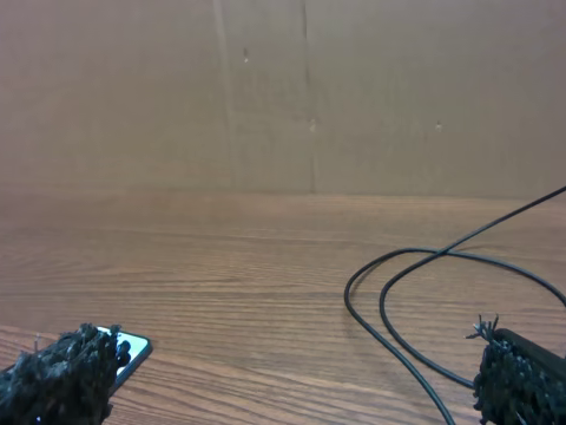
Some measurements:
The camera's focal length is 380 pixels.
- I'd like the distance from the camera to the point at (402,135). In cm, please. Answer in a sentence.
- The point at (402,135) lies at roughly 57.5 cm from the camera.
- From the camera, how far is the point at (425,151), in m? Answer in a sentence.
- Along the camera's viewing axis, the point at (425,151) is 0.575 m out.
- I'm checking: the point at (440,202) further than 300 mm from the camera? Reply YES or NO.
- YES
